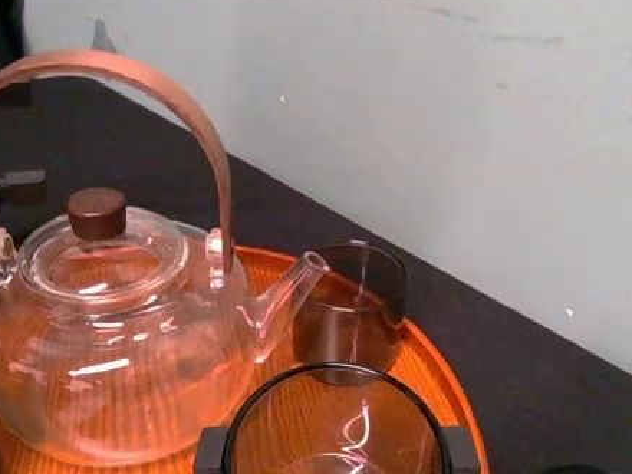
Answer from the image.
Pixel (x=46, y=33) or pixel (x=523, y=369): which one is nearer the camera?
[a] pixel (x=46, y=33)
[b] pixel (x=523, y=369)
[b] pixel (x=523, y=369)
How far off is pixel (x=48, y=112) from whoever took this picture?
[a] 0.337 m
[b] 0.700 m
[b] 0.700 m
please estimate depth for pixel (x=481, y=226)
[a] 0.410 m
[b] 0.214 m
[a] 0.410 m
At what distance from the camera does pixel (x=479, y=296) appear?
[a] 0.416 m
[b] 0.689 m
[a] 0.416 m
